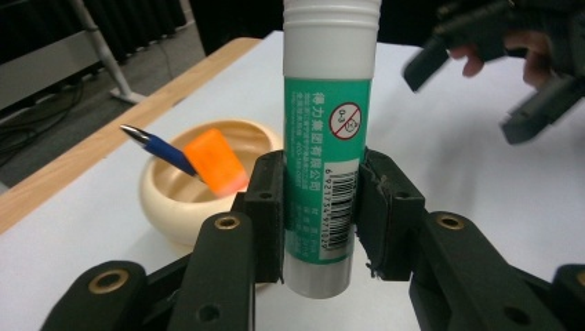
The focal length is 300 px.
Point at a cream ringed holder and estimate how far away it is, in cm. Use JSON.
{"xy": [166, 200], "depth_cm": 17.0}
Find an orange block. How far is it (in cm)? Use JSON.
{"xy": [217, 162], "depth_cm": 19.7}
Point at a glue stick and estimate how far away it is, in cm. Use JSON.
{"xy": [329, 138], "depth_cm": 8.6}
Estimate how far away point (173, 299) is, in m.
0.07
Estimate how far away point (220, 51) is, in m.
0.60
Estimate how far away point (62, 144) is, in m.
1.52
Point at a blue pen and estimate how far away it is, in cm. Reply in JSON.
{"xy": [155, 146], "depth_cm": 19.0}
